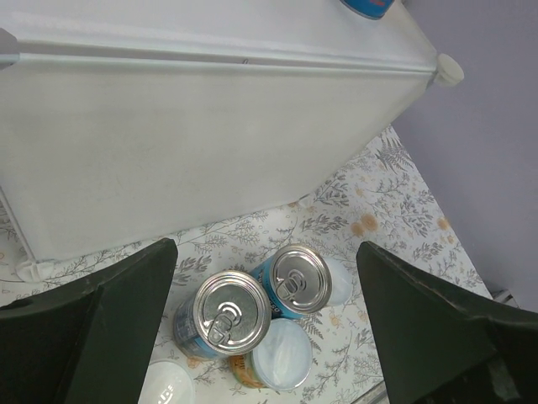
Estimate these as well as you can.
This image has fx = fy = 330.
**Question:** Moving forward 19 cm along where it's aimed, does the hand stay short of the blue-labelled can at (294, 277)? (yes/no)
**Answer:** No

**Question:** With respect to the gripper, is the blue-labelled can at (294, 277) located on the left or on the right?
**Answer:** Right, that's it.

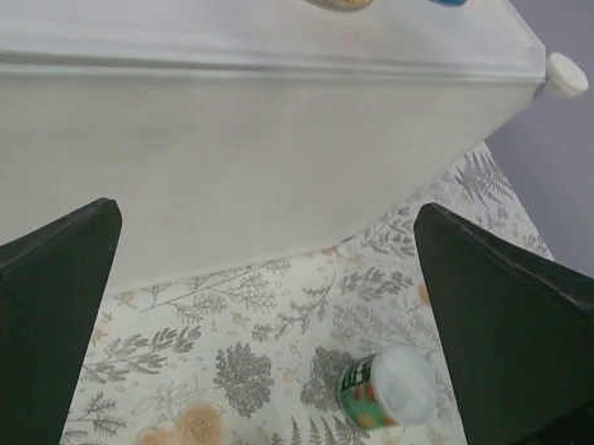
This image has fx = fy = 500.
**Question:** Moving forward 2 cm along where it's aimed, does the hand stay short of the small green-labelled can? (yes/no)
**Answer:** Yes

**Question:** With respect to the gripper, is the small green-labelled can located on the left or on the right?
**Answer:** Right, that's it.

